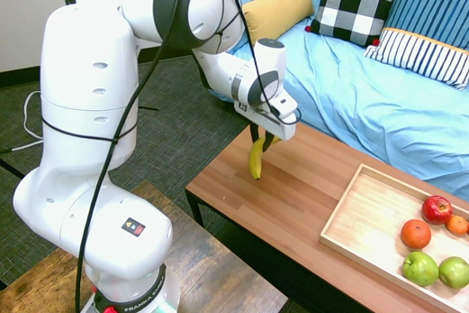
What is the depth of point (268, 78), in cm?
83.2
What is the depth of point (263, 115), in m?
1.007
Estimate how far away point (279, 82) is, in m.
0.872
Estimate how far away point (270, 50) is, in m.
0.855
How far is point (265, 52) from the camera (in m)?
0.854
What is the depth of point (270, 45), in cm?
86.0
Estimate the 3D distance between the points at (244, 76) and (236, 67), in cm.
3.4
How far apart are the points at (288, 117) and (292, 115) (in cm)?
1.4
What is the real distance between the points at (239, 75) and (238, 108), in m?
0.241
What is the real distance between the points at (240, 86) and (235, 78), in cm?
2.2
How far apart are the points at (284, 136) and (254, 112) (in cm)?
11.6
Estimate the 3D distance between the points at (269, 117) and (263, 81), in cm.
18.9
